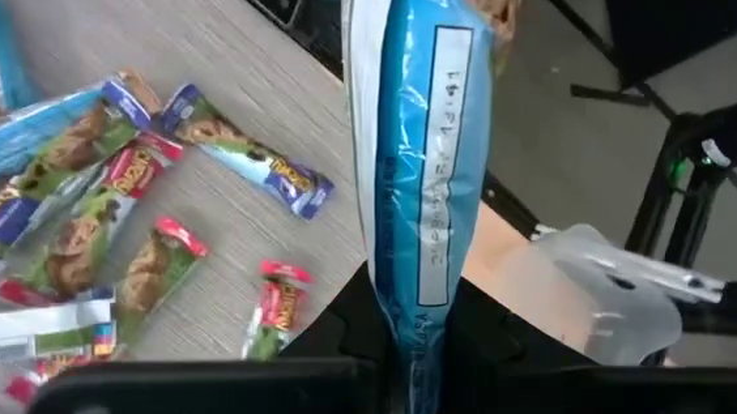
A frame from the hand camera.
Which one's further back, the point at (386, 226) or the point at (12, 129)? the point at (12, 129)
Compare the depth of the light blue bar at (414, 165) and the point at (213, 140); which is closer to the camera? the light blue bar at (414, 165)
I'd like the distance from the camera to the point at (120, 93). ~298 mm
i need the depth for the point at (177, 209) ~309 mm
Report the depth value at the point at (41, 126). ~279 mm
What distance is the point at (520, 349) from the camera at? ~61 mm
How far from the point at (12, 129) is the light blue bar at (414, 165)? ~315 mm
